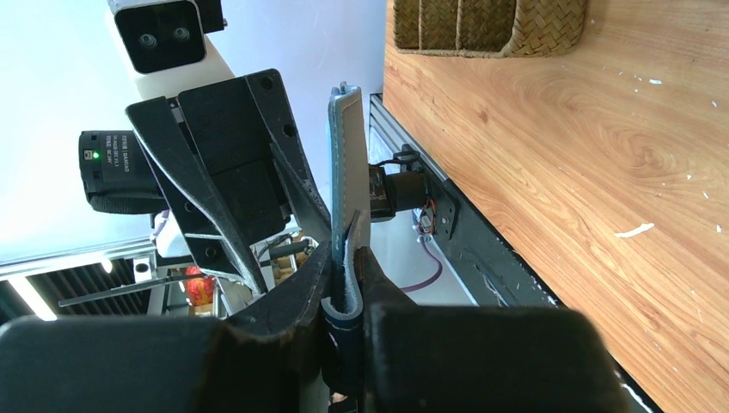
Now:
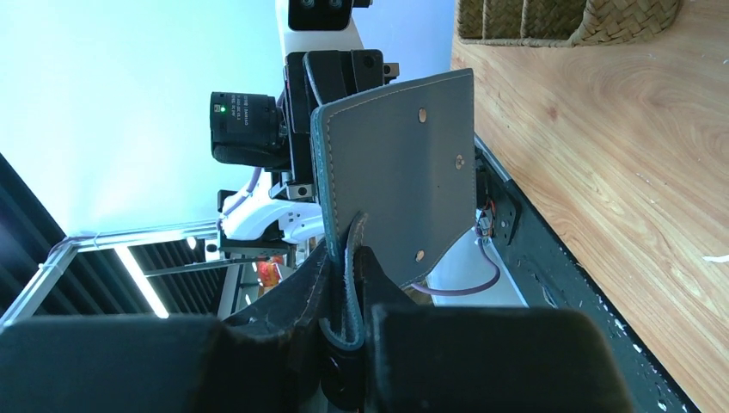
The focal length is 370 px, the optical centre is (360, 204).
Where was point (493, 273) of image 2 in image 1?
[435, 267]
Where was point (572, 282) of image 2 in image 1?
[509, 268]
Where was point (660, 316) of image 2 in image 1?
[584, 288]
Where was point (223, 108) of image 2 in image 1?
moved
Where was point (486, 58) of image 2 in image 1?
[419, 67]
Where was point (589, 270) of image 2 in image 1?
[523, 255]
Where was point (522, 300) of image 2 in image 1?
[465, 290]
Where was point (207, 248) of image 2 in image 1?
[136, 268]
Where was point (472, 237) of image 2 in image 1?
[413, 236]
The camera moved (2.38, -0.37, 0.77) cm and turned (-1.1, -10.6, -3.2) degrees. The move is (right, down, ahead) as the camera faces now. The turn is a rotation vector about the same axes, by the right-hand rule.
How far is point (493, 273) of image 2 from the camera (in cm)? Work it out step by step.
Match in image 1: (435, 267)
Lens distortion: small
Corrected for the turn = (435, 267) rotated by (1.1, 10.6, 3.2) degrees = (506, 269)
Shift in x = 506 - 493 = 13 px
Pixels from centre = 506 - 360 = 146 px
Depth = (focal length * move right - pixels from centre * move ahead) / shift = (370 * 2.38 - 146 * 0.77) / 13 = (880.6 - 112.42) / 13 = 768.18 / 13 = 59.1 cm
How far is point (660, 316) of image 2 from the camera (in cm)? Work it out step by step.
Match in image 1: (584, 288)
Lens distortion: small
Corrected for the turn = (584, 288) rotated by (1.1, 10.6, 3.2) degrees = (683, 308)
Shift in x = 683 - 660 = 23 px
Pixels from centre = 683 - 360 = 323 px
Depth = (focal length * move right - pixels from centre * move ahead) / shift = (370 * 2.38 - 323 * 0.77) / 23 = (880.6 - 248.71) / 23 = 631.89 / 23 = 27.5 cm
